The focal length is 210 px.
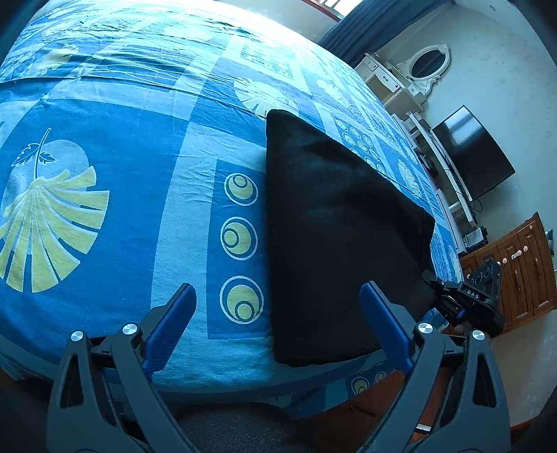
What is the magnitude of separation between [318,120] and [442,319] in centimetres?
49.5

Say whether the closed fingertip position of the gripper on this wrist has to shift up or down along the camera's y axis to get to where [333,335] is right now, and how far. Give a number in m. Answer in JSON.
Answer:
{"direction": "down", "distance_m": 0.049}

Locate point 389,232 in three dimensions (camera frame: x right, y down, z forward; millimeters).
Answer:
(139, 10, 242)

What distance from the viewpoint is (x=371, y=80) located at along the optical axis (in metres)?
2.09

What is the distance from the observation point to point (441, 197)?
1.34 meters

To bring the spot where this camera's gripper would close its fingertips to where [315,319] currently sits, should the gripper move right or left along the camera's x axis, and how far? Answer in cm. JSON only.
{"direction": "right", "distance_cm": 2.8}

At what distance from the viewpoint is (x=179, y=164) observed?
17.1cm

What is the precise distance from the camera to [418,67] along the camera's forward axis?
5.938 ft

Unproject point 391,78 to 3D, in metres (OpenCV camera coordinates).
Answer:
(1.283, -1.663, 1.756)

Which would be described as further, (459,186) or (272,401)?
(459,186)

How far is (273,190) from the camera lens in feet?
0.63

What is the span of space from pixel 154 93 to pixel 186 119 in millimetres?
63

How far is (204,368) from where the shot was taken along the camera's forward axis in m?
0.11

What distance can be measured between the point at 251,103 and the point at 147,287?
0.27 meters

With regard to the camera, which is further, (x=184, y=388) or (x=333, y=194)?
(x=333, y=194)

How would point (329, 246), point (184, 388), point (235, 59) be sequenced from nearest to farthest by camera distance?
point (184, 388), point (329, 246), point (235, 59)

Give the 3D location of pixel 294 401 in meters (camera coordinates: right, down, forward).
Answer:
(0.021, 0.230, 0.209)

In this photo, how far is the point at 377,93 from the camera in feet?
6.65

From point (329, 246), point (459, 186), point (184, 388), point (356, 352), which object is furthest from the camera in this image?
point (459, 186)

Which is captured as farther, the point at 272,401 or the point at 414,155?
the point at 414,155

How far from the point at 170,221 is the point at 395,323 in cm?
15.5

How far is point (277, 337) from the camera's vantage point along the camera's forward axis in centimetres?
13.9

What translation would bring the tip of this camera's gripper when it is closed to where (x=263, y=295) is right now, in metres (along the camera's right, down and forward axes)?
(-0.012, 0.020, 0.031)

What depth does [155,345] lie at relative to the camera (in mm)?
64

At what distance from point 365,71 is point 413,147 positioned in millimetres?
1460

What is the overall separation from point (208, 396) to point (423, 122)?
8.175 ft

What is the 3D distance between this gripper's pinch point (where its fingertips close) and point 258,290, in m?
0.04
